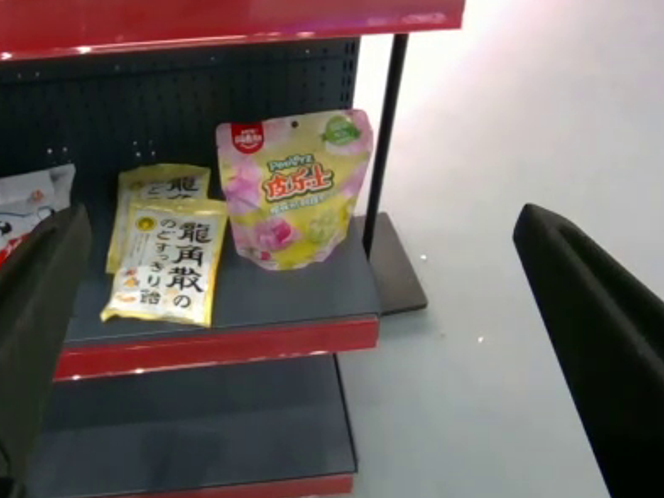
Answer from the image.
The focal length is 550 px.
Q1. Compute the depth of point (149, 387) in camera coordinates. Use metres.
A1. 1.019 m.

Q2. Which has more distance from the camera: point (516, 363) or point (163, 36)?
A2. Point (516, 363).

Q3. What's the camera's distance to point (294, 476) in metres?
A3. 0.957 m.

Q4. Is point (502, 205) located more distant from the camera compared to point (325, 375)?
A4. Yes.

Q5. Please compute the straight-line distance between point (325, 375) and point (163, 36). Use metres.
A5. 0.847 m.

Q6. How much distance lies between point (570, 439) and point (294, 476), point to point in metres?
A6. 0.574 m.

